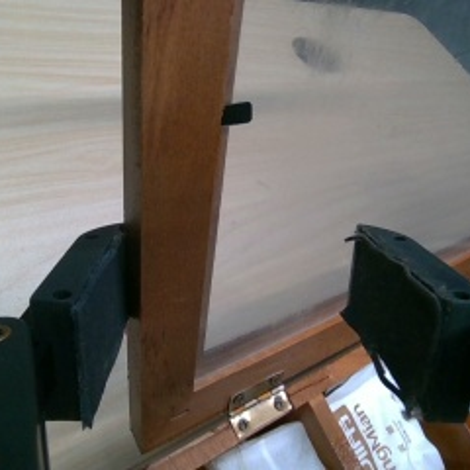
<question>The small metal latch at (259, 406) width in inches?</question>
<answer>0.5 inches</answer>
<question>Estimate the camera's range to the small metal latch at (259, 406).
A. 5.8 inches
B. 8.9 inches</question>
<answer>A</answer>
